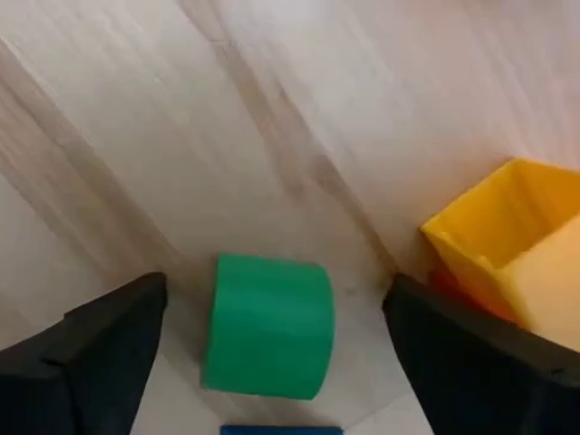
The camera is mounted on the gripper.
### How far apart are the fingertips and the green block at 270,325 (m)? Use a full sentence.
From the end effector fingertips to the green block at 270,325 it is 0.021 meters.

